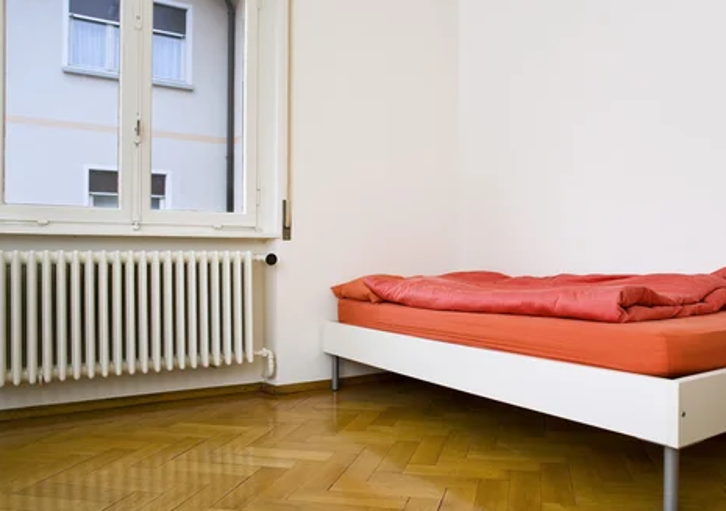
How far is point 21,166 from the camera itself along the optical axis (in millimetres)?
2594

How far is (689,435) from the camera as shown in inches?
57.9

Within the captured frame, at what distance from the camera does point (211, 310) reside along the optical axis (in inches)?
112

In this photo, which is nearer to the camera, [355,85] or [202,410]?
[202,410]

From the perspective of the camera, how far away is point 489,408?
2.68 m

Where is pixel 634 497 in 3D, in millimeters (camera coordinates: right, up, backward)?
(719, -640, -1638)

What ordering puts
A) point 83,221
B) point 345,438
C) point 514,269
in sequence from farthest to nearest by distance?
1. point 514,269
2. point 83,221
3. point 345,438

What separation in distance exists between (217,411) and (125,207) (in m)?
0.97

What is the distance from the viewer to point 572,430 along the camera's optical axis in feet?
7.52

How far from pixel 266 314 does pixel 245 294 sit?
25cm

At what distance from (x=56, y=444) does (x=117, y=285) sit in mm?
648

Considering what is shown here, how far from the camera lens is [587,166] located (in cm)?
279

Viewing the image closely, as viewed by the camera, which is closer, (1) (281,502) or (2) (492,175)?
(1) (281,502)

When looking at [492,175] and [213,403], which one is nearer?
[213,403]

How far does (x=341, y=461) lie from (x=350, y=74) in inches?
78.5

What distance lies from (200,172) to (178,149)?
144 millimetres

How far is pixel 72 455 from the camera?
210 cm

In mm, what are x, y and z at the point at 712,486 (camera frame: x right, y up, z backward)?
(973, -643, -1707)

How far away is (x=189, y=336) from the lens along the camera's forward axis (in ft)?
9.13

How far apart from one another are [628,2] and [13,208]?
2683 mm

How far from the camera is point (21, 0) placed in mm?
2589

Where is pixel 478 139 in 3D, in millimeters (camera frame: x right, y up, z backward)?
(647, 646, -3441)

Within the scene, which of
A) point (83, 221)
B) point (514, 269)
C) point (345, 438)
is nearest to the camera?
point (345, 438)
